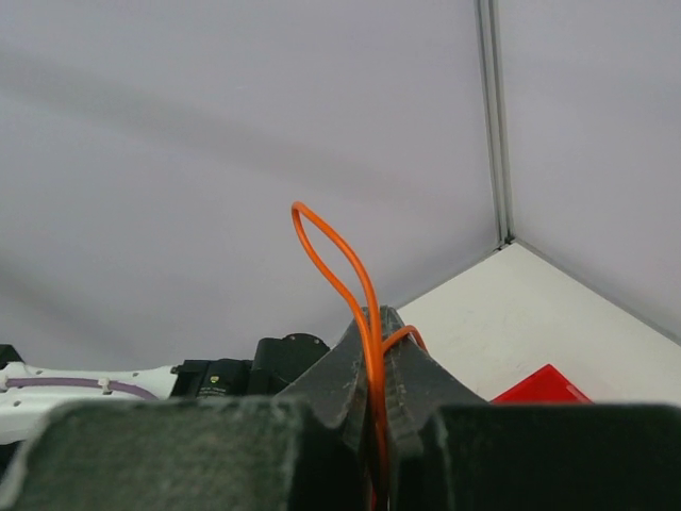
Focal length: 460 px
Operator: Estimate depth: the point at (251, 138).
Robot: 0.731 metres
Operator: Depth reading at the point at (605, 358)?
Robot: 0.731 metres
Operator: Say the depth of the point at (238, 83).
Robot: 0.685 metres
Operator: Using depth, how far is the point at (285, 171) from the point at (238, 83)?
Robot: 0.156 metres
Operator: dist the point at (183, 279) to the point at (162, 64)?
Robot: 0.339 metres
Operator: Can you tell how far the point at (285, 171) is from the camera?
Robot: 0.779 metres
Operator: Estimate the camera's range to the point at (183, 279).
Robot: 0.800 metres
